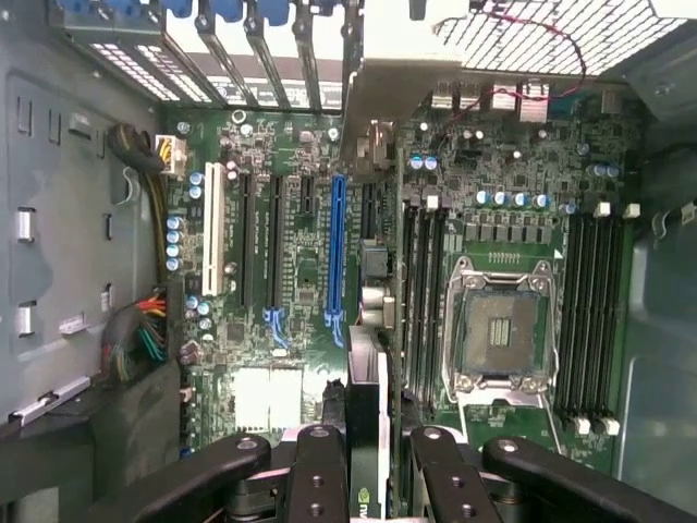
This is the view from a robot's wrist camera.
**Question:** processor socket visible? Return a boolean.
**Answer:** true

**Question:** Locate the gpu and estimate the distance from the camera (centimetres).
**Answer:** column 371, row 435, 11.9 cm

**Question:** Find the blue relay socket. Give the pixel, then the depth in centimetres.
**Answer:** not in the image

